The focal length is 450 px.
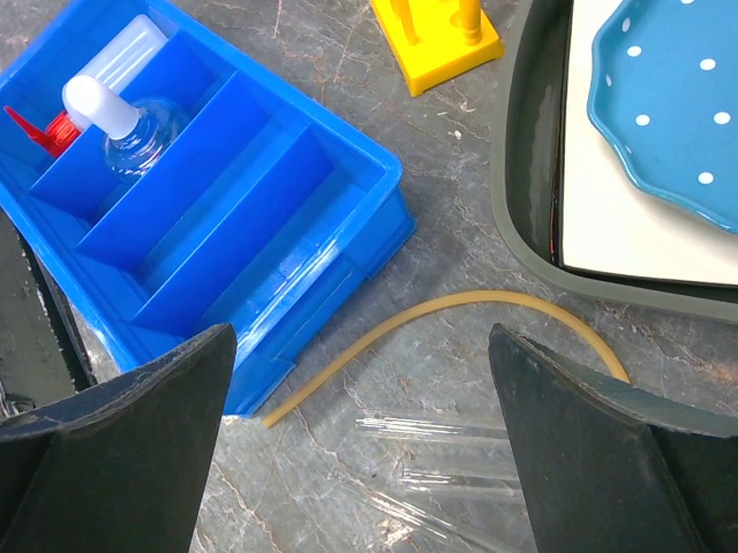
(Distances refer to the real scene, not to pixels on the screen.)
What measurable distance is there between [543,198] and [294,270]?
7.24 inches

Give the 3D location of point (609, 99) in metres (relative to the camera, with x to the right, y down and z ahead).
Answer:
(0.146, -0.107, 0.268)

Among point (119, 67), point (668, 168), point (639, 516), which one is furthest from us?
point (119, 67)

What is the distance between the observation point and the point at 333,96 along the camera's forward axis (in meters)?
0.385

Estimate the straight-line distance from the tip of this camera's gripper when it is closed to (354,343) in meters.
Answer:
0.168

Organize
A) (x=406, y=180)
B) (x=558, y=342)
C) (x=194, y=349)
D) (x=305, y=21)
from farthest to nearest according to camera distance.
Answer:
(x=305, y=21) → (x=406, y=180) → (x=558, y=342) → (x=194, y=349)

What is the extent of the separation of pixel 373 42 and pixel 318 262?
244mm

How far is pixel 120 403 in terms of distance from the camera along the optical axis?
8.5 centimetres

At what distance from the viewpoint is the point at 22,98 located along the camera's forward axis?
38.5cm

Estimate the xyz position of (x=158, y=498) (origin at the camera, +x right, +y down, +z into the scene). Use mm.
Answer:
(-45, 47, 96)

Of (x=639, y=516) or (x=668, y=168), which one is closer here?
(x=639, y=516)

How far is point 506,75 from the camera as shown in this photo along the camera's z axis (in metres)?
0.277

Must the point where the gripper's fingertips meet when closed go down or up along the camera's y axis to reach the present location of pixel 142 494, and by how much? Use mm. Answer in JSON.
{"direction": "down", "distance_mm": 23}

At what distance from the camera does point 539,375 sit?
0.354ft

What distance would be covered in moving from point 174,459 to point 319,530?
0.731 feet

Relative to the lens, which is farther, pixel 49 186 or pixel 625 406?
pixel 49 186

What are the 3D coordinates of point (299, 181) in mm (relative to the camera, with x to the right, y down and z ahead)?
(-50, -71, 333)

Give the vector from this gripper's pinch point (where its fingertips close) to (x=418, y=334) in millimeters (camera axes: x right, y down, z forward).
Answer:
(37, 18, 160)

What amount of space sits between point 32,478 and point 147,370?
0.151 ft

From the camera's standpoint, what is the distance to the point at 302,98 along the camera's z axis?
0.923 feet

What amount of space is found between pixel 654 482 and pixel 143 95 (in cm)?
42.9

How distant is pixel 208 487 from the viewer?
0.317 metres

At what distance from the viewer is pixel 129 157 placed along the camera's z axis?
34.3 centimetres

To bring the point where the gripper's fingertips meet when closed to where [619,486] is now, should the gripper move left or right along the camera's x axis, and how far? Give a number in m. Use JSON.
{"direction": "right", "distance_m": 0.044}

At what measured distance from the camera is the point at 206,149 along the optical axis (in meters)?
0.355

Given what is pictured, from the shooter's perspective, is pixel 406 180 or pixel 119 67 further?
pixel 119 67

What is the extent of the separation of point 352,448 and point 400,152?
22.1 centimetres
